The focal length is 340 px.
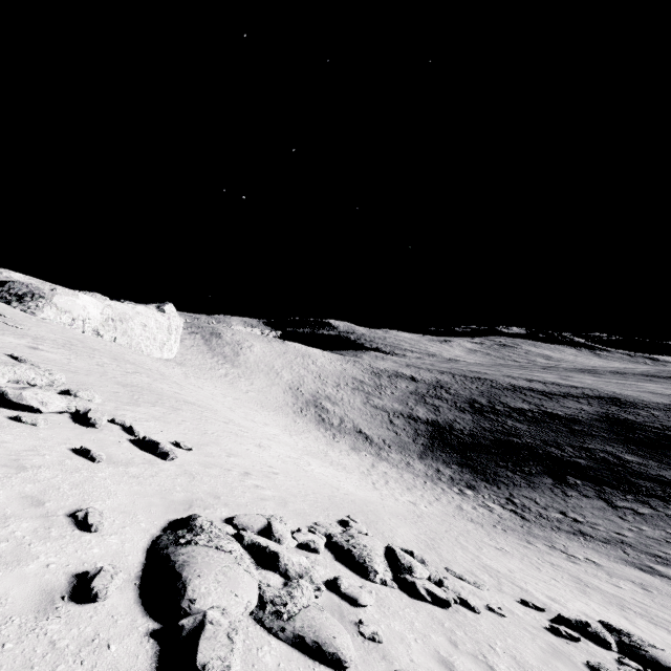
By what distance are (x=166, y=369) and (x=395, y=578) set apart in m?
35.9

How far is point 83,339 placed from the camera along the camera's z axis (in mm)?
29594

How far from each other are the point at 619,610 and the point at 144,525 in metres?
18.3

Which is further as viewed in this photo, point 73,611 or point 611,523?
point 611,523

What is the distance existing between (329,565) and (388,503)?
1529cm

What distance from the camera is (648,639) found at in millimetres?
11070

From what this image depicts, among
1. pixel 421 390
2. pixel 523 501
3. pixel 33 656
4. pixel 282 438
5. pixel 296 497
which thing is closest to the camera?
pixel 33 656

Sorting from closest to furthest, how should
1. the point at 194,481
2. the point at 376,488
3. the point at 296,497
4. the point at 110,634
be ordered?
the point at 110,634, the point at 194,481, the point at 296,497, the point at 376,488

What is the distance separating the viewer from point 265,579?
587 centimetres

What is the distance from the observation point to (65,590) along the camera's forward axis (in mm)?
4215

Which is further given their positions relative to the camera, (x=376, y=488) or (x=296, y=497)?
(x=376, y=488)

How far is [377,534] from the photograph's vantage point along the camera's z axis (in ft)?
42.9

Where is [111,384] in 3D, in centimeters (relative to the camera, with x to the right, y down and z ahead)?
(-1096, 239, 1642)

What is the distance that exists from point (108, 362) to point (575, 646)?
26.5m

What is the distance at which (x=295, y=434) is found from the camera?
3944 centimetres

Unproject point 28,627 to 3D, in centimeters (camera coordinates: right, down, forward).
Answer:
(-327, 311, 358)

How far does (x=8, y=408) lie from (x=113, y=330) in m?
33.3

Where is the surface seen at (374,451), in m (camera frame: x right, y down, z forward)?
(5.32, 15.68, 45.41)

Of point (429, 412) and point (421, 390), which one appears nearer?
point (429, 412)

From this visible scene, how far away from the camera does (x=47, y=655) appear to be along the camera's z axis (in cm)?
336

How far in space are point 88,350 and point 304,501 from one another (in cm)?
2060

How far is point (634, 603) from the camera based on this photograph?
1498 centimetres

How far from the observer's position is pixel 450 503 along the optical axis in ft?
101
